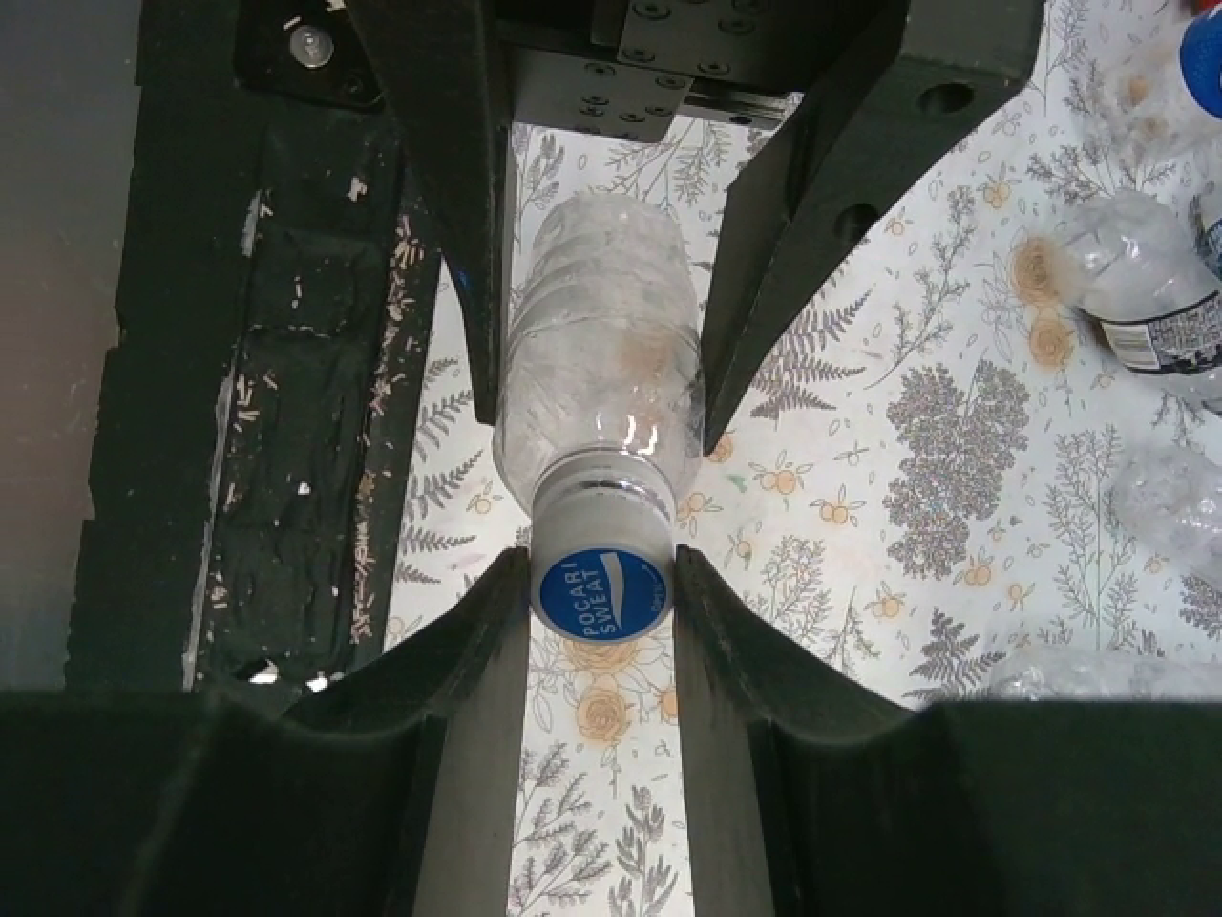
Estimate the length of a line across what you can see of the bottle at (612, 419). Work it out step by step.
True size ≈ 5.0 cm
Opposite edges: (499, 405), (701, 430)
Apparent size = sqrt((701 - 499)^2 + (430 - 405)^2) = 204 px
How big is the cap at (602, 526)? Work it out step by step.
True size ≈ 3.9 cm
Opposite edges: (602, 453), (602, 642)
Apparent size = 642 - 453 = 189 px
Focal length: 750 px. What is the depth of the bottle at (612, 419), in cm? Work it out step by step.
Depth = focal length * true size / apparent size = 750 * 5.0 / 204 = 18.4 cm
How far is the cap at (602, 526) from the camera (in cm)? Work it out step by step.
Depth = focal length * true size / apparent size = 750 * 3.9 / 189 = 15.5 cm
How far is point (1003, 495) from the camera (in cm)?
43.1
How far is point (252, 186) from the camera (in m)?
0.358
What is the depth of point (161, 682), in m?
0.352
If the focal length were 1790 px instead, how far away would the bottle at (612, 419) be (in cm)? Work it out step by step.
Depth = focal length * true size / apparent size = 1790 * 5.0 / 204 = 43.9 cm
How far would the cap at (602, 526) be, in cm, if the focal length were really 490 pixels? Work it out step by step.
Depth = focal length * true size / apparent size = 490 * 3.9 / 189 = 10.1 cm
